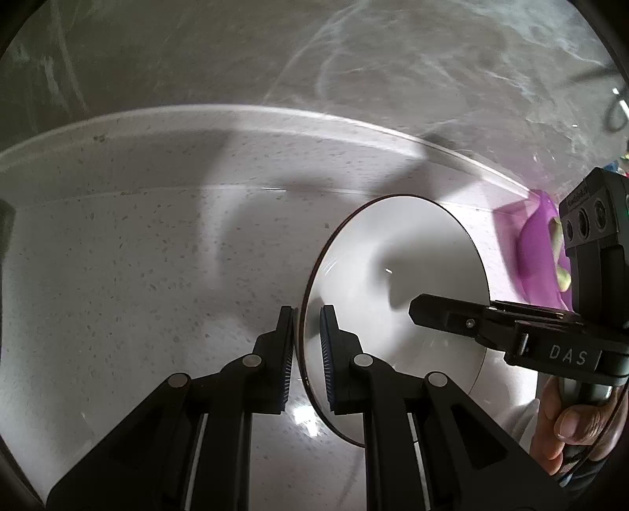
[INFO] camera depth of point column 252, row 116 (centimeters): 13.7
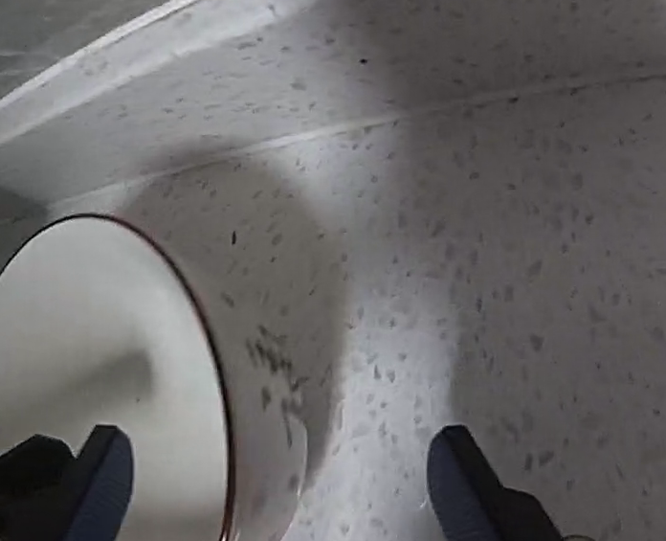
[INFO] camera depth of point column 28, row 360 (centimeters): 16.2
